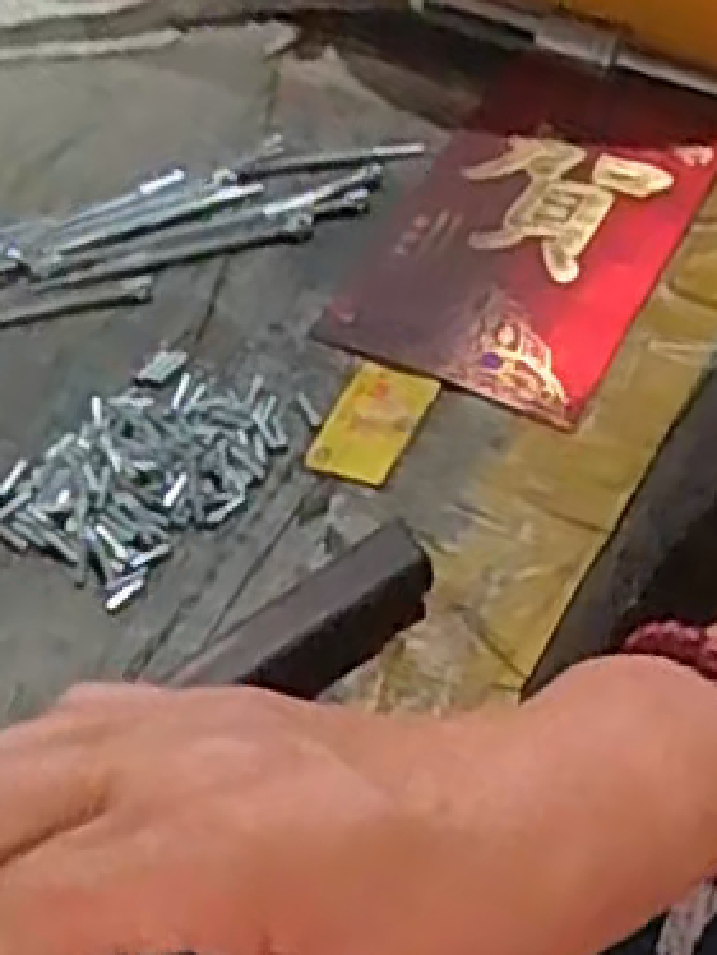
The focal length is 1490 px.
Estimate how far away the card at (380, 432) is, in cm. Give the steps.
Opposite edges: (402, 371), (338, 479)
Real size ~ 3.6 cm
Apparent size = sqrt((402 - 338)**2 + (479 - 371)**2) = 126 px
Distance = focal length * real size / apparent size = 1490 * 3.6 / 126 = 42.6 cm
